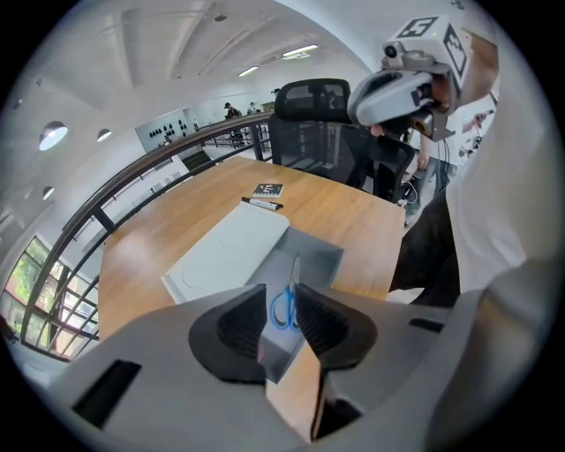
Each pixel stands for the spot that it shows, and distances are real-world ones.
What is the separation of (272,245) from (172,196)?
68.4 cm

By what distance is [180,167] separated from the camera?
3969mm

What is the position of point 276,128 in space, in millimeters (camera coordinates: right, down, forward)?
(-20, -470, 586)

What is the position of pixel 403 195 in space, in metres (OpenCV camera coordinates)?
(1.062, -0.227, 0.892)

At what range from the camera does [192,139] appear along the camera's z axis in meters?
0.69

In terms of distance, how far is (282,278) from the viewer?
0.840 feet

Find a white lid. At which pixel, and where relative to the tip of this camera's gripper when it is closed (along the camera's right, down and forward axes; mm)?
(230, 251), offset (-102, 2, 129)

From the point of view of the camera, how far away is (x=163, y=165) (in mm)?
4354

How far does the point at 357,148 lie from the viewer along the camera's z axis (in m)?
0.47

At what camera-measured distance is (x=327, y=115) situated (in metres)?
0.42

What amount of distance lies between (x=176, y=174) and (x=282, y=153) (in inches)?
216.19

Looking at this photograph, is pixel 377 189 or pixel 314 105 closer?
pixel 314 105

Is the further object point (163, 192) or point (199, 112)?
point (199, 112)

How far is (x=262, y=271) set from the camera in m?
0.27

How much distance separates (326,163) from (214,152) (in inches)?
224.22

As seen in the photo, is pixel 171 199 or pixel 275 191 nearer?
pixel 275 191

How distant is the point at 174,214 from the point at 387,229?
0.77 meters

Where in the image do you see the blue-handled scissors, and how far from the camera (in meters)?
(285, 304), 0.220 meters

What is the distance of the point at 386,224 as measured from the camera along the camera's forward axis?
12.68 inches
